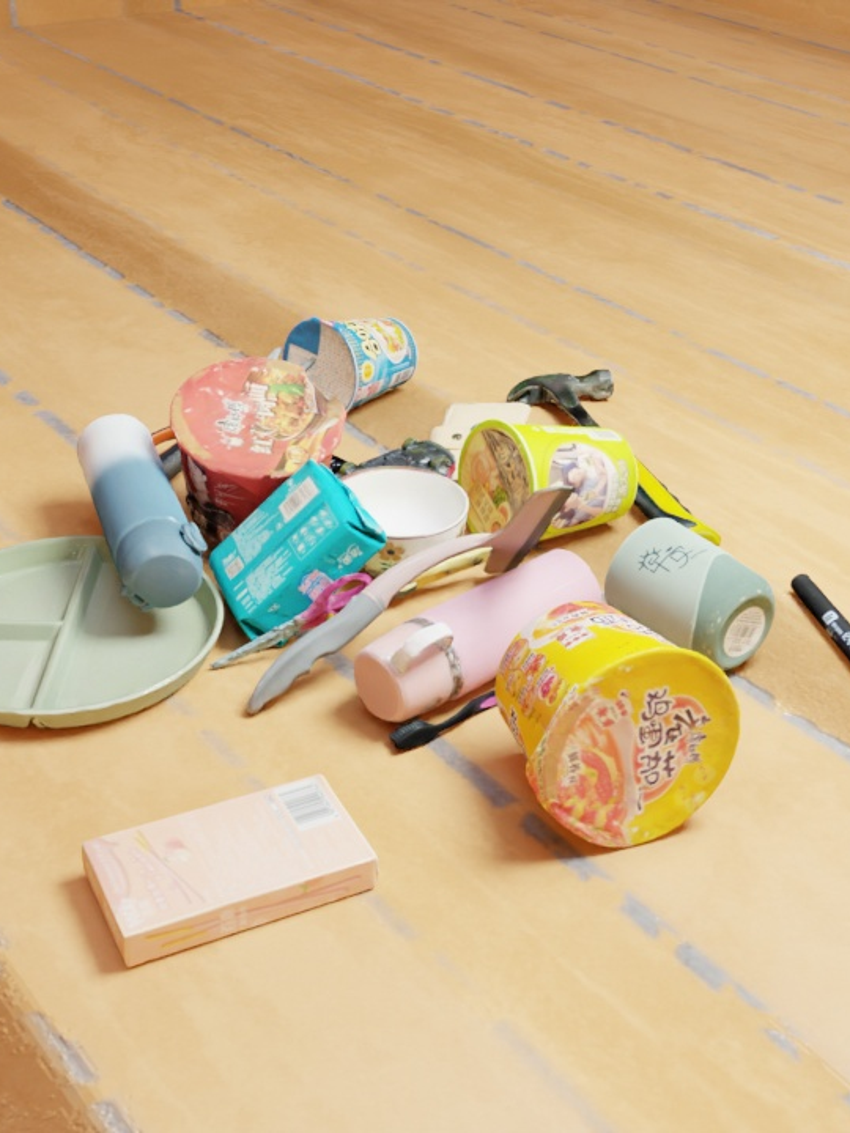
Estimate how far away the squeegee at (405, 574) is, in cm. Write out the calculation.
Edge pixels: (263, 673), (565, 503)
Real span across the line of sight ≈ 24.6 cm
Span in pixels = √((565 − 263)² + (673 − 503)²) = 347 px
Focal length ≈ 1440 px
Distance from the camera = focal length × real span ÷ span in pixels = 1440 × 24.6 ÷ 347 = 102.1 cm
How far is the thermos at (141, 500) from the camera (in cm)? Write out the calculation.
Edge pixels: (110, 414), (178, 605)
Real span across the line of sight ≈ 15.7 cm
Span in pixels = √((178 − 110)² + (605 − 414)²) = 203 px
Distance from the camera = focal length × real span ÷ span in pixels = 1440 × 15.7 ÷ 203 = 111.4 cm
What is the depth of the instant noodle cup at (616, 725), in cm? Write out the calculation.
Edge pixels: (612, 606), (612, 849)
Real span across the line of sight ≈ 15.5 cm
Span in pixels = 849 − 606 = 243 px
Distance from the camera = focal length × real span ÷ span in pixels = 1440 × 15.5 ÷ 243 = 91.9 cm
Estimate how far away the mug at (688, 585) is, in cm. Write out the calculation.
Edge pixels: (618, 547), (765, 637)
Real span across the line of sight ≈ 12.8 cm
Span in pixels = √((765 − 618)² + (637 − 547)²) = 172 px
Distance from the camera = focal length × real span ÷ span in pixels = 1440 × 12.8 ÷ 172 = 107.2 cm
